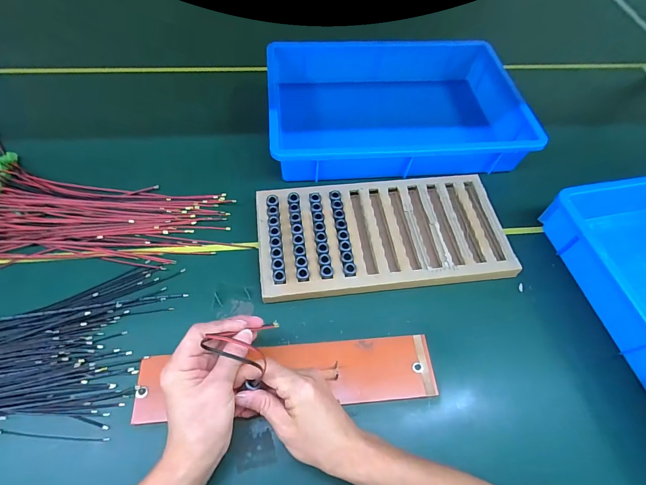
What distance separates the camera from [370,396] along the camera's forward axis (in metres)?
0.396

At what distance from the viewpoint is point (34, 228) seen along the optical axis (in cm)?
48.6

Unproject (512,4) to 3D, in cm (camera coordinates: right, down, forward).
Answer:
(69.2, -86.8, 124.6)

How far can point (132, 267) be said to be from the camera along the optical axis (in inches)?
18.47

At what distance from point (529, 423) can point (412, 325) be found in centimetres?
16.6

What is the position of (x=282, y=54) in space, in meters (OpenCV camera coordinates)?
(-0.074, -0.344, 0.623)

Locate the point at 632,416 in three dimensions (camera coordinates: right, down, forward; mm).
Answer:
(363, 204, 401)

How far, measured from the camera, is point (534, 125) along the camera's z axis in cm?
53.1

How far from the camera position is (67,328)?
0.420m

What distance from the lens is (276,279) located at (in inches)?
17.43

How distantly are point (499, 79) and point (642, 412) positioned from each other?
1.753 feet

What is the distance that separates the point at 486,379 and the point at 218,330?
324 millimetres

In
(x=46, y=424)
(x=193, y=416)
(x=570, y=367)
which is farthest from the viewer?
(x=570, y=367)

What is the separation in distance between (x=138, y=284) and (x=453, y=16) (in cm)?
167.8

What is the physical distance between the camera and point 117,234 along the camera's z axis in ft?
1.612

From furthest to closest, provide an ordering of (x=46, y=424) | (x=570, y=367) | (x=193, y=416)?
(x=570, y=367) → (x=46, y=424) → (x=193, y=416)

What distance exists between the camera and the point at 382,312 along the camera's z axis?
0.452 meters

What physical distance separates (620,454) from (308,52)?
0.738 metres

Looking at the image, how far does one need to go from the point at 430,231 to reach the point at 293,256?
0.207 meters

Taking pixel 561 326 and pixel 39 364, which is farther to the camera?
pixel 561 326

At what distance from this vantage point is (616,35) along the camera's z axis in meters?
0.892

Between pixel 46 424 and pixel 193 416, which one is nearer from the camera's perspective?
pixel 193 416
